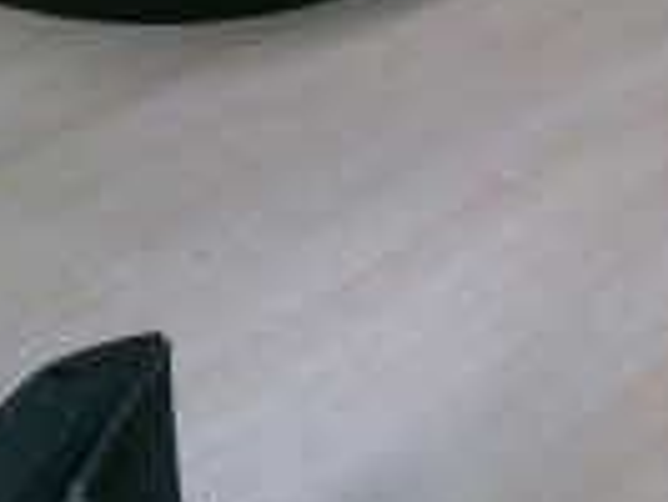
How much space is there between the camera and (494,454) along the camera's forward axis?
0.146 meters

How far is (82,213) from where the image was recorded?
0.162 metres

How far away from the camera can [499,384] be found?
0.152m

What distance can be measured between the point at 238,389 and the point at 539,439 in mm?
42

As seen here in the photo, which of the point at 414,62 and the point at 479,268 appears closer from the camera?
the point at 479,268

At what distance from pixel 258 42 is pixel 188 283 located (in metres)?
0.047

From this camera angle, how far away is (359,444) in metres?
0.145

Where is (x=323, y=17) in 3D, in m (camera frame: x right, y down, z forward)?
(-0.001, -0.039, 0.187)

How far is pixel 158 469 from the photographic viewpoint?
91 millimetres

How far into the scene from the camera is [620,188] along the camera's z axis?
0.174 metres

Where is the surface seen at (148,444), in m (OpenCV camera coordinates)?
(-0.015, 0.016, 0.089)

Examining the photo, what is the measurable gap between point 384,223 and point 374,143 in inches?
0.60

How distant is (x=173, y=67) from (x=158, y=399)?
3.79 inches

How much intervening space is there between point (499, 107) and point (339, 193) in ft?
0.108

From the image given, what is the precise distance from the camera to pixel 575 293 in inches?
6.38

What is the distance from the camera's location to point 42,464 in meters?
0.075

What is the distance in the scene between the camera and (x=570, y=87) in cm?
18.5

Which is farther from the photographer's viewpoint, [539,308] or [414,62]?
[414,62]

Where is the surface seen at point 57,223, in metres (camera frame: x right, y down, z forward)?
(-0.039, -0.004, 0.161)
